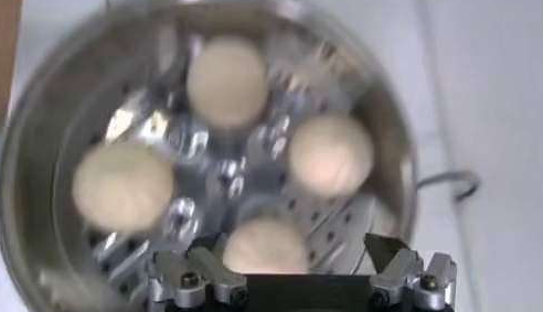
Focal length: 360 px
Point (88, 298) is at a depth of 28 centimetres.
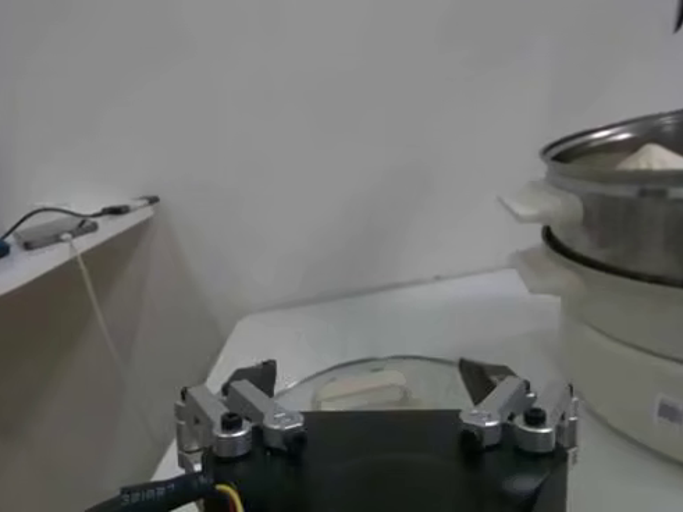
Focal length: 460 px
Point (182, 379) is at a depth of 83 centimetres.
